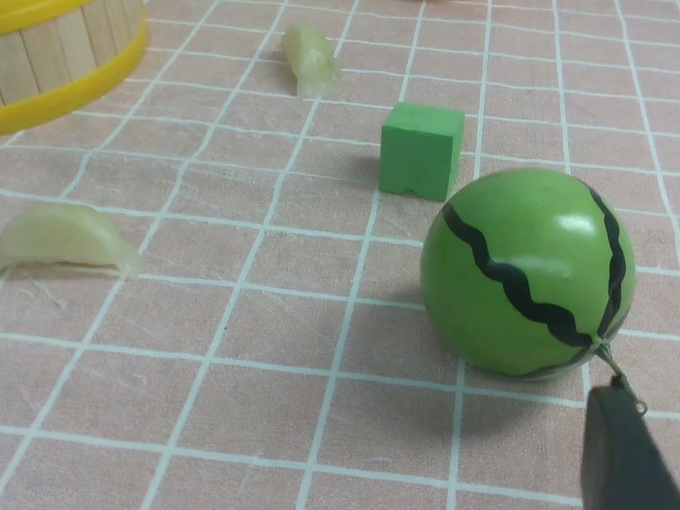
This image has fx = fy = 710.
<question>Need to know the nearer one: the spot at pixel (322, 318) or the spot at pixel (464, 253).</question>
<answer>The spot at pixel (464, 253)</answer>
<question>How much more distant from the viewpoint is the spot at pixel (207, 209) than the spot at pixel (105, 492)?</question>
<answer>About 4.3 inches</answer>
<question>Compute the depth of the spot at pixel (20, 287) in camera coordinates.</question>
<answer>About 12.6 inches</answer>
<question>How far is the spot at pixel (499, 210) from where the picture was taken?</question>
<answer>About 9.5 inches</answer>
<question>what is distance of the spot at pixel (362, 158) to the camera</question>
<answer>About 15.1 inches</answer>
